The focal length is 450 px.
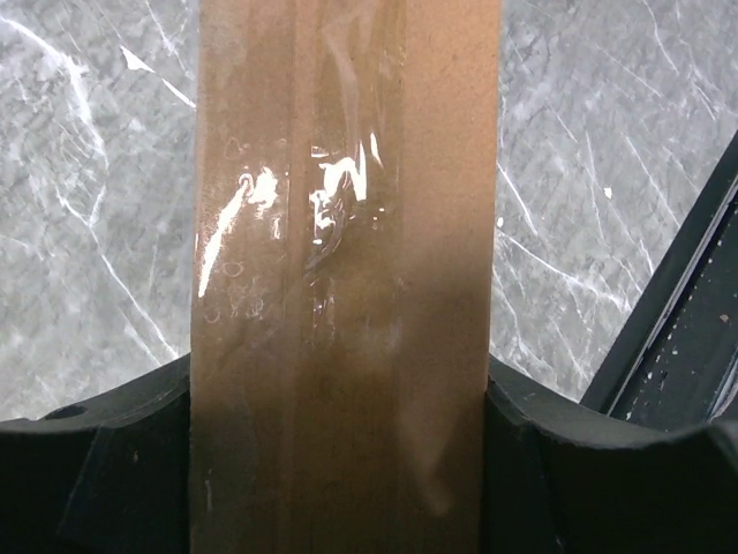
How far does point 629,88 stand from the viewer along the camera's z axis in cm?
40.4

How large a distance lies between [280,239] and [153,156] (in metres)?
0.263

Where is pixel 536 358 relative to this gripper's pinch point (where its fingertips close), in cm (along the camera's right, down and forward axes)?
(13.6, 4.3, 19.7)

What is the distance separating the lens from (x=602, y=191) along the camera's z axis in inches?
15.01

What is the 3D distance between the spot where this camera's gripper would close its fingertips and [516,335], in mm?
232

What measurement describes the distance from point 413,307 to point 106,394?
2.50 inches

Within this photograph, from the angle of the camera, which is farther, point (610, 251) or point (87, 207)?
point (610, 251)

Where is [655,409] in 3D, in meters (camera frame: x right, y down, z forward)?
(0.231, 0.104, 0.359)

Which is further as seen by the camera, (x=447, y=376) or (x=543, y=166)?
(x=543, y=166)

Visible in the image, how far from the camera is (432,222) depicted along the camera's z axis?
9.9 cm

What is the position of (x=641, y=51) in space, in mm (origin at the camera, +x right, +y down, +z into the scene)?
(254, -211, 413)

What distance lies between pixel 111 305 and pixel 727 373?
481 mm

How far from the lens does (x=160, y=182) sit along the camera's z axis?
1.019ft

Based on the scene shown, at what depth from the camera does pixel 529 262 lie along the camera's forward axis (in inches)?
14.08

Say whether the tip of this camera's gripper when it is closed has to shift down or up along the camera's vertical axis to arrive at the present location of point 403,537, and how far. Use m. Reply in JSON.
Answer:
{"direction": "down", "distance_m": 0.040}

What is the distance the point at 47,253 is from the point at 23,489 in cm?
29.4

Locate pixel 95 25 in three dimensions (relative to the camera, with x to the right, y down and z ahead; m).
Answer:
(-0.194, -0.181, 0.318)

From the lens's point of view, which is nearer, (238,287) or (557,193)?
(238,287)

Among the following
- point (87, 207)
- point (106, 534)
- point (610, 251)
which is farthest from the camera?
point (610, 251)

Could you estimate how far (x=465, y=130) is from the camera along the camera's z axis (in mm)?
99

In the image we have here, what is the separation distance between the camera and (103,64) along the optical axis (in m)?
0.315

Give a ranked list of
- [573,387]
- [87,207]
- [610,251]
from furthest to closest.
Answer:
[610,251]
[573,387]
[87,207]

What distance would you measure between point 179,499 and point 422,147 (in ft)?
0.288

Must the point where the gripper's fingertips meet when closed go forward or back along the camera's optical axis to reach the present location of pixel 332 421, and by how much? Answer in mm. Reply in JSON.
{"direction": "back", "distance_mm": 51}

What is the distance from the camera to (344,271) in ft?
0.324

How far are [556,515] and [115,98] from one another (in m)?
0.360

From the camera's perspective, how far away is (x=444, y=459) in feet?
0.328
